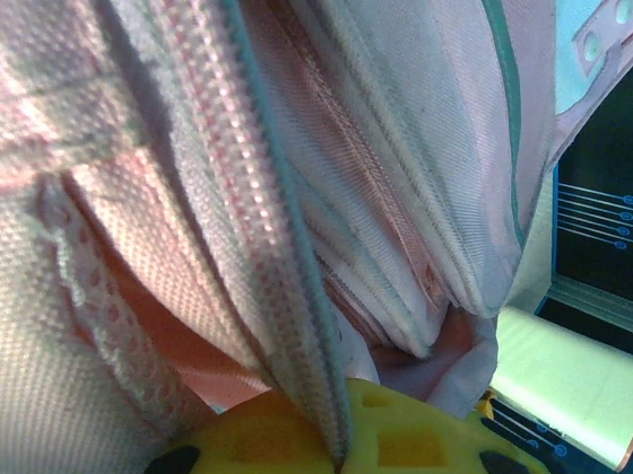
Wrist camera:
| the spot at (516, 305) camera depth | 67.7 centimetres. |
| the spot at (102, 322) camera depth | 7.0 centimetres. |
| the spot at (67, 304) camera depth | 6.7 centimetres. |
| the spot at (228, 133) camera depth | 6.2 centimetres. |
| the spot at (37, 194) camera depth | 6.3 centimetres. |
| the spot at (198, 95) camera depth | 6.1 centimetres. |
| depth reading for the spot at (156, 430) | 7.6 centimetres. |
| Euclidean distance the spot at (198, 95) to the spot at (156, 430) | 5.6 centimetres. |
